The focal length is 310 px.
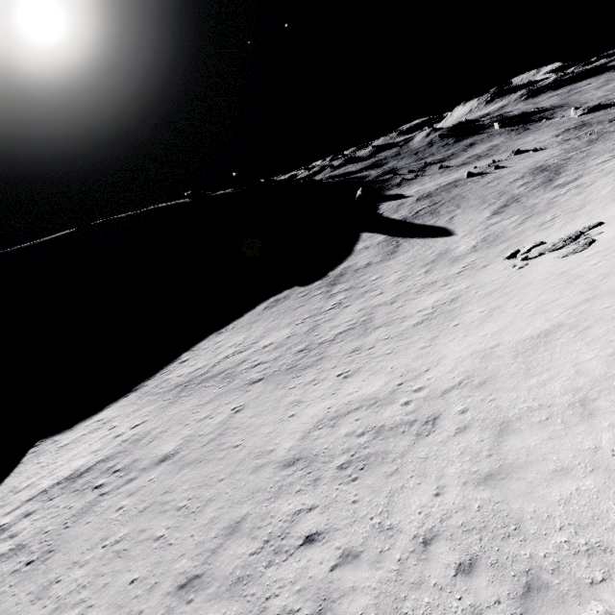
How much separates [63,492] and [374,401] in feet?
61.2

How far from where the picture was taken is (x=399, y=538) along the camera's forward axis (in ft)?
26.3

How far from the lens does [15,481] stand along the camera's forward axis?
73.0 feet

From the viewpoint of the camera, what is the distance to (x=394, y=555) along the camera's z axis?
7.70 m

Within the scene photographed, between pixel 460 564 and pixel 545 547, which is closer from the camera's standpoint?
pixel 545 547

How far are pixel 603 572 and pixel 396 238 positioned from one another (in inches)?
1575

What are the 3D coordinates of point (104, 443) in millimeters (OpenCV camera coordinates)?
(-14510, 9707, 21953)

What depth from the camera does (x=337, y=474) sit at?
10758mm

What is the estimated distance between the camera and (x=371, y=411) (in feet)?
42.9

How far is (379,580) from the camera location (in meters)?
7.34

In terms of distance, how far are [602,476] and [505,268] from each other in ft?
54.1

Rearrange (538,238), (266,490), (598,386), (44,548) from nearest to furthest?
(598,386)
(266,490)
(44,548)
(538,238)

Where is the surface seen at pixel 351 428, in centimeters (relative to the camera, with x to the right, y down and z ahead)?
(180, 496, 1264)

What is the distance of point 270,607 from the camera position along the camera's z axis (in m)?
7.75

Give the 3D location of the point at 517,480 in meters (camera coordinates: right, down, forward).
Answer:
(5.39, 4.45, 7.89)

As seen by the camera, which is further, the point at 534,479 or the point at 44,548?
the point at 44,548

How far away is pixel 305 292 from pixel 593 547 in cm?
3152

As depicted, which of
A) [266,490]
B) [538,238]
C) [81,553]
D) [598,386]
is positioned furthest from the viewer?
[538,238]

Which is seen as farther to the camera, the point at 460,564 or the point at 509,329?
the point at 509,329

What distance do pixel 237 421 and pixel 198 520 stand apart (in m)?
5.55

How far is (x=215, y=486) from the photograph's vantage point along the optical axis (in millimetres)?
12602

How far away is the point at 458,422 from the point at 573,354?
179 inches

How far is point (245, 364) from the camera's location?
24.0m
